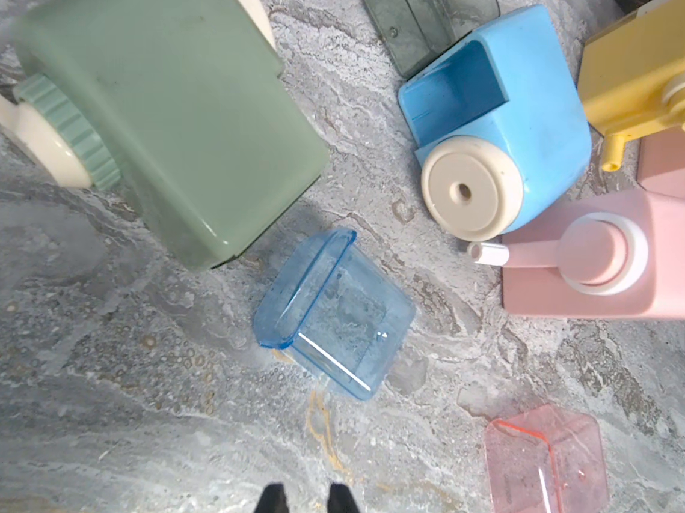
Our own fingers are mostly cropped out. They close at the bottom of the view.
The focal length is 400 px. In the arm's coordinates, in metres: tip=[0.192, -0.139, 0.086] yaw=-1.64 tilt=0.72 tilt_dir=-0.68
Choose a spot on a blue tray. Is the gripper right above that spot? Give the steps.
Blue tray: pixel (336, 313)
Spot straight below the gripper: (222, 431)
Offset right in the image ~ 0.037 m
Offset up in the image ~ 0.045 m
Image right, in the arm's axes = (cos(yaw), sin(yaw)) = (cos(-1.64), sin(-1.64)) = (-0.069, -0.998)
Image up, in the arm's axes = (-sin(yaw), cos(yaw)) = (0.998, -0.069)
Move = offset right * image right + offset up * image up = 0.037 * (-0.069, -0.998) + 0.045 * (0.998, -0.069) = (0.042, -0.040) m
Target = tip + move = (0.192, -0.139) + (0.042, -0.040) = (0.234, -0.179) m
Distance to move = sqrt(0.042**2 + (-0.040)**2) = 0.058 m
Lined up (within 0.02 m)? 0.058 >= 0.02, so no
